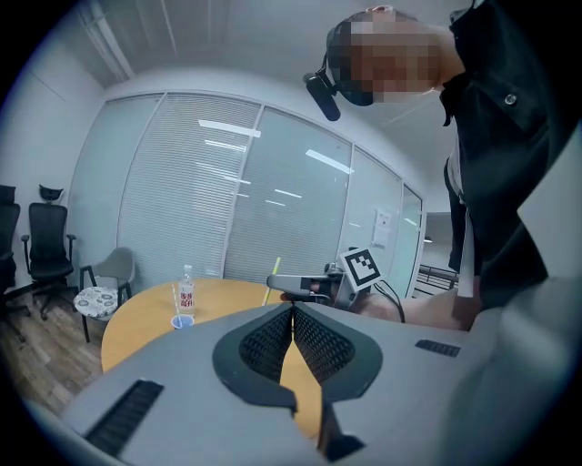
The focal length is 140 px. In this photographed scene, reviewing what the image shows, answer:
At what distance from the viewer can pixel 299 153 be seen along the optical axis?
1.214 metres

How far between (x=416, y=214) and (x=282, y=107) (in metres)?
2.641

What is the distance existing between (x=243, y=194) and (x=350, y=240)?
119.1cm

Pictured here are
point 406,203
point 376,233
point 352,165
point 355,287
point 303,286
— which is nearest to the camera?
point 355,287

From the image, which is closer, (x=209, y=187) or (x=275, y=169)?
(x=209, y=187)

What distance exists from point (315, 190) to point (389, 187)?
122.5 centimetres

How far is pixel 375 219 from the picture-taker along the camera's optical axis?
5.094 feet

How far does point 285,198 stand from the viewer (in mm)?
1201

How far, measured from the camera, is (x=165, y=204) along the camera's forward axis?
2.950ft

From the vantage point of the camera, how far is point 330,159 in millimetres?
1318

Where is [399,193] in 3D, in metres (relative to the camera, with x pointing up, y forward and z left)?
(0.597, 1.712, -1.644)

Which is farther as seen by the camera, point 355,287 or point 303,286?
point 303,286

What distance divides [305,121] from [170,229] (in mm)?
1655

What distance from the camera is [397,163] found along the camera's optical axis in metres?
1.710

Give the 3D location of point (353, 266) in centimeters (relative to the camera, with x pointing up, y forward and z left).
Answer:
(-5.3, 20.2, -9.8)

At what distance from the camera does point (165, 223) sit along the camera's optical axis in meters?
0.910

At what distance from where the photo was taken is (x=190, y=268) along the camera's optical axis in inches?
17.80

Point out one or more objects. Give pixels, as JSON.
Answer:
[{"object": "straw", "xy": [276, 265]}]
